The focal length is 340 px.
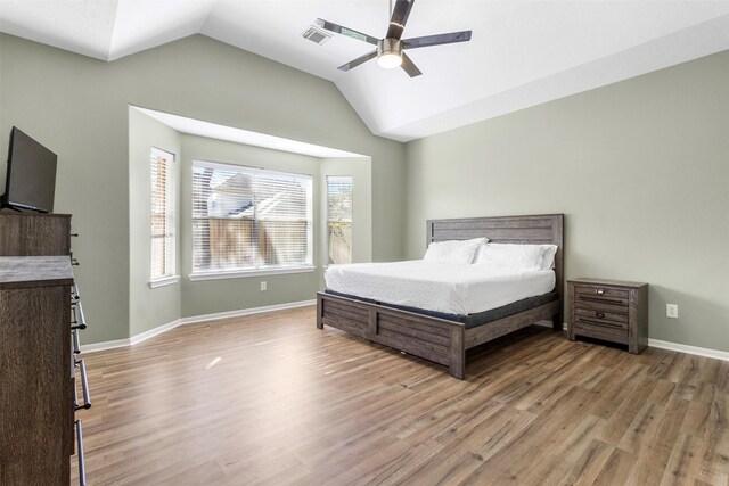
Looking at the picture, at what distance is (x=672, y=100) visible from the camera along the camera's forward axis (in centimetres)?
328

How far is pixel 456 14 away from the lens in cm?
326

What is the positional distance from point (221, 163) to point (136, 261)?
5.74 ft

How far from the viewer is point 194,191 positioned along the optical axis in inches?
177

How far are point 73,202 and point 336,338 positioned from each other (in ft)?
9.27

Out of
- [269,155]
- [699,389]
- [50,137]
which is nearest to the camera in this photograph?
[699,389]

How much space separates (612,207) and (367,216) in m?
3.19

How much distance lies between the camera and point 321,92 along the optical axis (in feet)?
16.0

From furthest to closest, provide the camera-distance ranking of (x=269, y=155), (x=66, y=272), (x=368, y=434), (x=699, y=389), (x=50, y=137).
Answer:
1. (x=269, y=155)
2. (x=50, y=137)
3. (x=699, y=389)
4. (x=368, y=434)
5. (x=66, y=272)

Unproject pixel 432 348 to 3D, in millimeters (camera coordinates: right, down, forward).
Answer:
(569, 889, 2863)

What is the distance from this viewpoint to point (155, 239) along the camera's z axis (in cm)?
404

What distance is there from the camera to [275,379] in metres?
2.67

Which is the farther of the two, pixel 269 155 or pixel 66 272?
pixel 269 155

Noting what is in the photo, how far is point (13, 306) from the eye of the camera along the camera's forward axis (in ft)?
2.44

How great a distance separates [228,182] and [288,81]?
1.60 meters

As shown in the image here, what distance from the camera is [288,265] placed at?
5359 mm

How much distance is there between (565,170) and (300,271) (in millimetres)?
3884

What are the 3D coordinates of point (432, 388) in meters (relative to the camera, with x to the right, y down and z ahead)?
(0.50, 1.07, 2.50)

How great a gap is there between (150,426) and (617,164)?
4663mm

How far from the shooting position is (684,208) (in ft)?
10.5

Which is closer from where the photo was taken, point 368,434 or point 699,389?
point 368,434

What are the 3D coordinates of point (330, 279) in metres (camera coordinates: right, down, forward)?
(-0.40, 0.43, 4.02)
